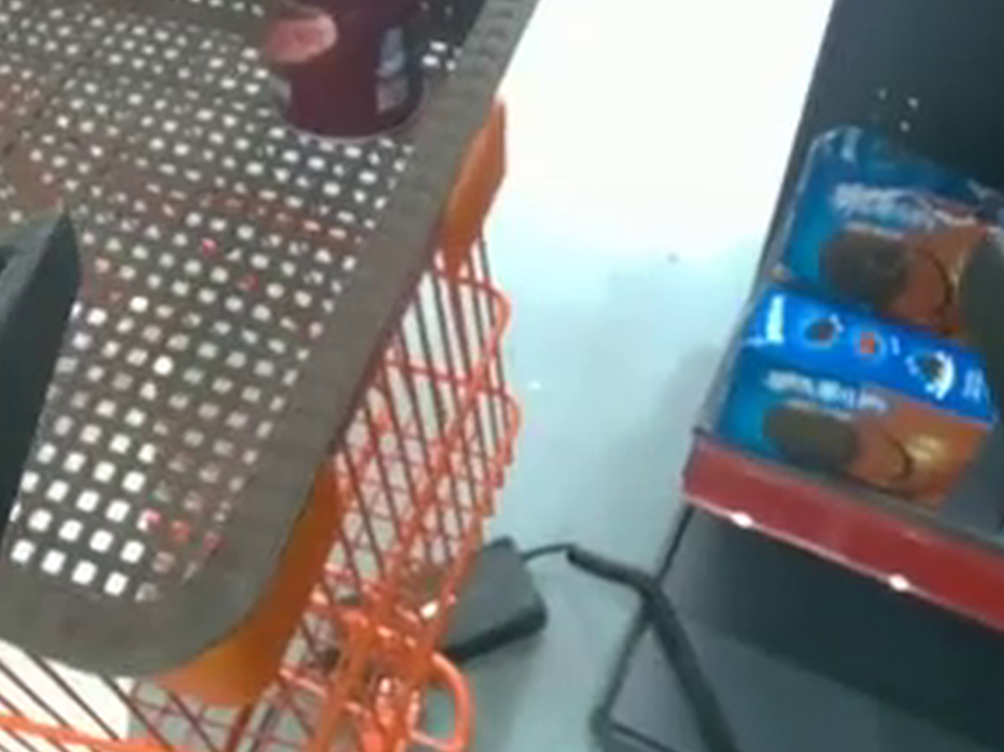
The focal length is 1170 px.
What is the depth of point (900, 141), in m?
0.769
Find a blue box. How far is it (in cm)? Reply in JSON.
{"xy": [858, 400], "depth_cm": 67.6}
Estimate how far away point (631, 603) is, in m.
1.139
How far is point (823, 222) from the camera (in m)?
0.766
